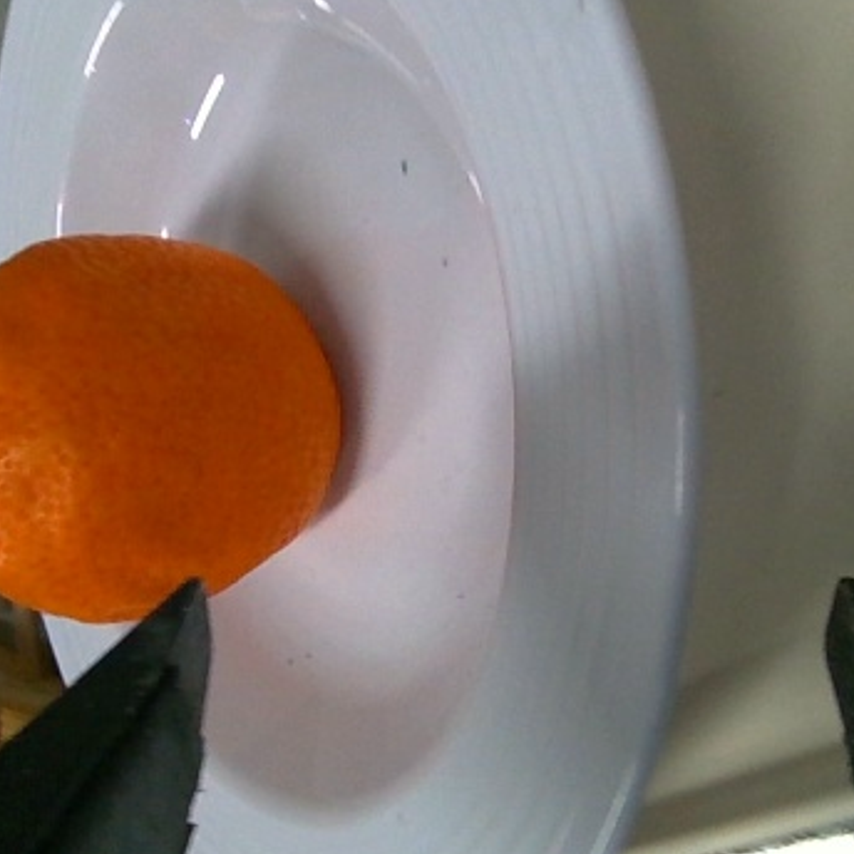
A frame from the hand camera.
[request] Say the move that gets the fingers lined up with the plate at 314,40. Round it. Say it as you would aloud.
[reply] left three centimetres, up three centimetres
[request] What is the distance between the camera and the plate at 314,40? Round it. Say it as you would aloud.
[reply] eighteen centimetres
